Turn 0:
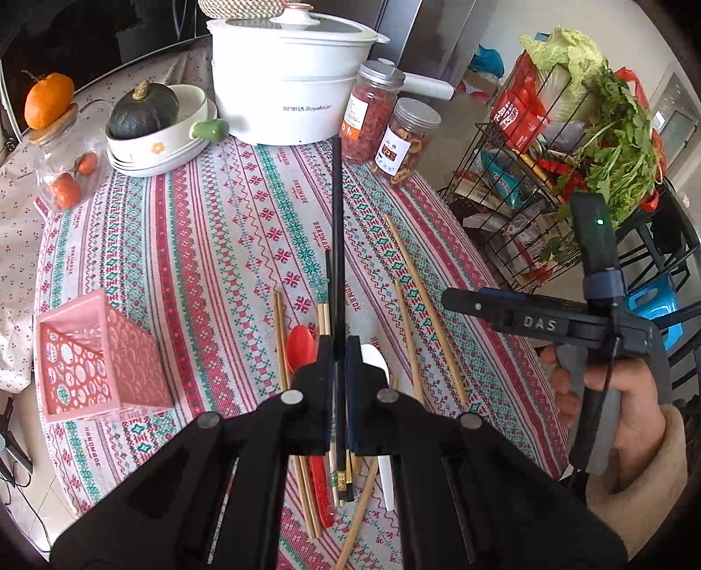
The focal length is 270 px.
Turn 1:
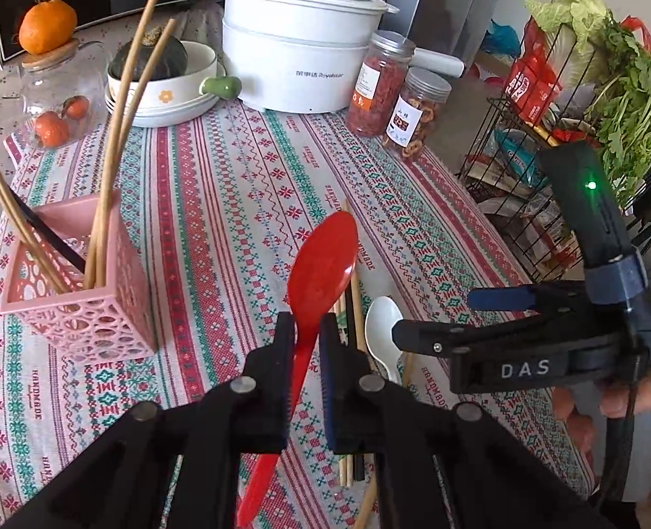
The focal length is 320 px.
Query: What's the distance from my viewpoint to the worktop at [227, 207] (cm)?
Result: 29.2 cm
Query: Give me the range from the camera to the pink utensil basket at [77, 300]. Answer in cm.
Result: 11.5 cm
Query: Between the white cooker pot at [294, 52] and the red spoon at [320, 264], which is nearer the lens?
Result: The red spoon
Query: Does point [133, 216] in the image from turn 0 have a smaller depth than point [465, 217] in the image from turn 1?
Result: Yes
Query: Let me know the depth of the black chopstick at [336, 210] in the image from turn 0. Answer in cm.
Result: 16.2 cm
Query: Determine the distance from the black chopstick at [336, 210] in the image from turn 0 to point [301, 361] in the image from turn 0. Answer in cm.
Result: 13.0 cm
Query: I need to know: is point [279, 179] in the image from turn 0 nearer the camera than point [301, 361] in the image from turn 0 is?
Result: No
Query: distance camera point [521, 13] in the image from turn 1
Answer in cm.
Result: 153.1 cm
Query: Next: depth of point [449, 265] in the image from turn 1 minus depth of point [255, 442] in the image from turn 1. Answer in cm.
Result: 24.6 cm
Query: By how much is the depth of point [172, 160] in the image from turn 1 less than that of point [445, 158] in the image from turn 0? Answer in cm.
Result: 75.5 cm
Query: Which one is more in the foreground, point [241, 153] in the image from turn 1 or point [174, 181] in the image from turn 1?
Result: Point [174, 181] in the image from turn 1
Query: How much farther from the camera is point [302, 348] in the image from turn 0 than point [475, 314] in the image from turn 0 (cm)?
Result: 5.3 cm
